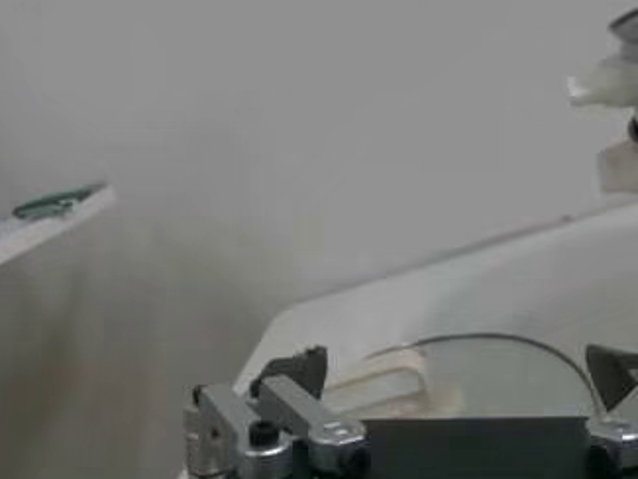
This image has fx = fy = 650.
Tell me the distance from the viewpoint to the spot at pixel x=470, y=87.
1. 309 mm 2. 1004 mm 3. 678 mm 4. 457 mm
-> 3.
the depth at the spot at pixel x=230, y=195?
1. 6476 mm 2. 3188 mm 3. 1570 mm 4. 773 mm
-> 4.
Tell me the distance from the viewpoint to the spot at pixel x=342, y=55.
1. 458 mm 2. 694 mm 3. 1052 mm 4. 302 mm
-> 2.
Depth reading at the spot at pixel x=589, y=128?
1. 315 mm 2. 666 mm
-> 2.
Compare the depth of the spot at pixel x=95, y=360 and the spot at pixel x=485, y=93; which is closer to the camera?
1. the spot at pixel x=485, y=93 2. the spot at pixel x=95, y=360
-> 1.
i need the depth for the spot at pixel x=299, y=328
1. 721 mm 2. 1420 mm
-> 1.
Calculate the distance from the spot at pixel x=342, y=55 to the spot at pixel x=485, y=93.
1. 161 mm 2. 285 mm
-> 1.
